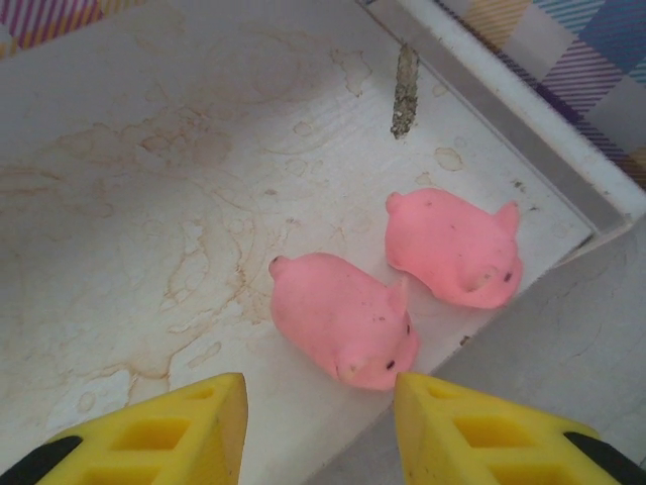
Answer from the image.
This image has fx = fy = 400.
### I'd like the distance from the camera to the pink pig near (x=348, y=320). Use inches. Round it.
It's about 4 in away.

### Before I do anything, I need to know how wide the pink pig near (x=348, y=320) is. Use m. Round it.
I'd say 0.03 m.

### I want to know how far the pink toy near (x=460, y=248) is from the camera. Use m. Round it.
0.12 m from the camera.

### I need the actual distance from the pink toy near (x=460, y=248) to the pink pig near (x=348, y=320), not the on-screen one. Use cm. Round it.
Best guess: 4 cm.

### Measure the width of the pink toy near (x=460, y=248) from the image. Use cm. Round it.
I'd say 4 cm.

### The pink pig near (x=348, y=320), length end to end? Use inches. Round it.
2 in.

